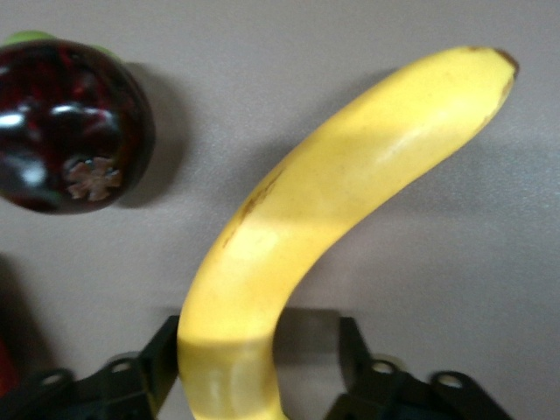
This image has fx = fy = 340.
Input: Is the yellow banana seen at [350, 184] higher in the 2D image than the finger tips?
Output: Yes
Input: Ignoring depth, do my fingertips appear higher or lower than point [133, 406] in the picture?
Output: Higher
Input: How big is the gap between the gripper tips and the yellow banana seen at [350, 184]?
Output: 9.5 cm
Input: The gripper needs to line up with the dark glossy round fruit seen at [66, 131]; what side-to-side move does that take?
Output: Left 5.5 cm
